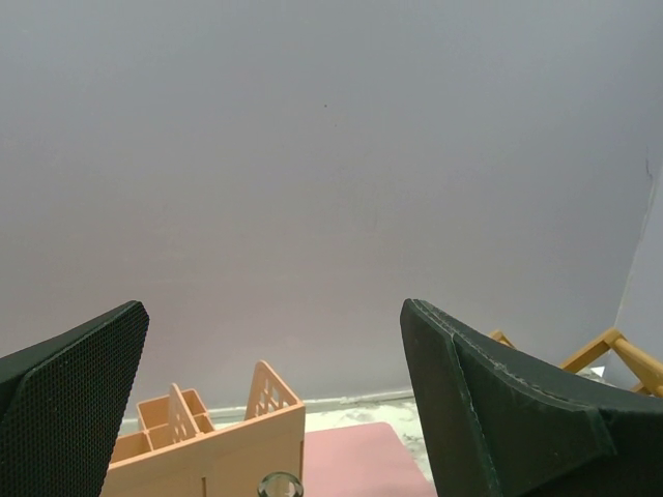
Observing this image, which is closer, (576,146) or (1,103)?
(1,103)

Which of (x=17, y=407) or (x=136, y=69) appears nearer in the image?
(x=17, y=407)

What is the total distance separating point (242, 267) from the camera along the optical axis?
67.7 cm

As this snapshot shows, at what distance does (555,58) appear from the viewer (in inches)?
27.71

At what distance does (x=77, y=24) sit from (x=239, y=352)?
1.681 ft

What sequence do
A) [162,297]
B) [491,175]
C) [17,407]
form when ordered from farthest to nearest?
1. [491,175]
2. [162,297]
3. [17,407]

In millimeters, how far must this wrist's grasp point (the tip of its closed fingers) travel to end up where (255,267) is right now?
544

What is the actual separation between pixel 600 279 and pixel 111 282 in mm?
865

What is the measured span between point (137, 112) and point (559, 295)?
0.789 m

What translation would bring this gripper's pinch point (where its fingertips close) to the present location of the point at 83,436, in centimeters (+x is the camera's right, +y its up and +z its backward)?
(-3.8, -2.3, 4.9)

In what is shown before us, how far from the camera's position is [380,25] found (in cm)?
61.5

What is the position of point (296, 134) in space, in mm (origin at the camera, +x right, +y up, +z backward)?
(-50, 161, -633)

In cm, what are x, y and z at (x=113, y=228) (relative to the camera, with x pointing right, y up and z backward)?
(-30.6, 2.8, -60.4)

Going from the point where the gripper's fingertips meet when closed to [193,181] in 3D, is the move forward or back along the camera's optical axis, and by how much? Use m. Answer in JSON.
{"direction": "forward", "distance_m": 0.466}

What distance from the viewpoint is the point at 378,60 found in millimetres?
630

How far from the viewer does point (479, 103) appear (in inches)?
27.31

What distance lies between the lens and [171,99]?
0.572m

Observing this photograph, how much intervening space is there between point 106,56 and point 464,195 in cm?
55.5

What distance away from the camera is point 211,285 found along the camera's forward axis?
2.207 feet

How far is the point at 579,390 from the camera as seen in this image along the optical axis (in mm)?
78

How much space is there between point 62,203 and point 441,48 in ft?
1.864

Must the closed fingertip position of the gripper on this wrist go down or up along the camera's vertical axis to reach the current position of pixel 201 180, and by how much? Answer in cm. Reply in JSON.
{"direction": "up", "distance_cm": 11.6}

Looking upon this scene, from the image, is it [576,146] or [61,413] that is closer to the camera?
[61,413]

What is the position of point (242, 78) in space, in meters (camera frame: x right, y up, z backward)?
(-0.118, 0.226, -0.588)

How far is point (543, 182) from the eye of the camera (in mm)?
775

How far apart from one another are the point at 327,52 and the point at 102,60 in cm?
29.0

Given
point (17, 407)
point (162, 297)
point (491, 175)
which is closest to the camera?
point (17, 407)
